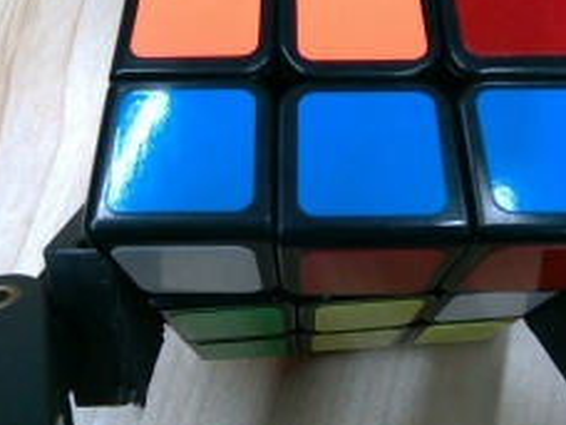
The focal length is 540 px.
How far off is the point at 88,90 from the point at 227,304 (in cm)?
9.0

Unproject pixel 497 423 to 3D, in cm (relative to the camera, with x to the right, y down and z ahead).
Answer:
(4.1, 4.0, 10.2)

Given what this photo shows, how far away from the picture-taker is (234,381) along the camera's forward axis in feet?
0.360

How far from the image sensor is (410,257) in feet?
0.201

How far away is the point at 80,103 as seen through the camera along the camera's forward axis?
0.140 metres

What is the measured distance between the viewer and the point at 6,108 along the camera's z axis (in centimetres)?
14.2

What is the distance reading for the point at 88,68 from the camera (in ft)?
0.473

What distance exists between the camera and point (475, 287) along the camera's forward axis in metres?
0.071

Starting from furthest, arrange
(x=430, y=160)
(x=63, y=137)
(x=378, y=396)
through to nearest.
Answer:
(x=63, y=137)
(x=378, y=396)
(x=430, y=160)

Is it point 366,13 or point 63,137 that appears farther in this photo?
point 63,137

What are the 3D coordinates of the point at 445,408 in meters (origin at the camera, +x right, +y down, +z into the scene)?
(0.032, 0.038, 0.104)

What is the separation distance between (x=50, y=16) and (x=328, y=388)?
0.412 ft

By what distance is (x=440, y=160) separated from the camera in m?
0.061

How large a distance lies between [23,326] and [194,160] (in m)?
0.028

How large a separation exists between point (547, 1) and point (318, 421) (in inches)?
3.25

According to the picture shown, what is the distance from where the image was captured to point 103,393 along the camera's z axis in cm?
7.7

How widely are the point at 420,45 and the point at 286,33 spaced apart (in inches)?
0.67

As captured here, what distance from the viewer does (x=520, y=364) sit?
105mm

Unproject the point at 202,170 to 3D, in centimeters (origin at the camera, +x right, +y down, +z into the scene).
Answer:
(-0.9, -0.5, 6.2)

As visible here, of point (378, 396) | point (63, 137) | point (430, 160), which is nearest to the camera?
point (430, 160)

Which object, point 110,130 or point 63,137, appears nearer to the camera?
point 110,130

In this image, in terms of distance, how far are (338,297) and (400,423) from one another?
0.143 ft
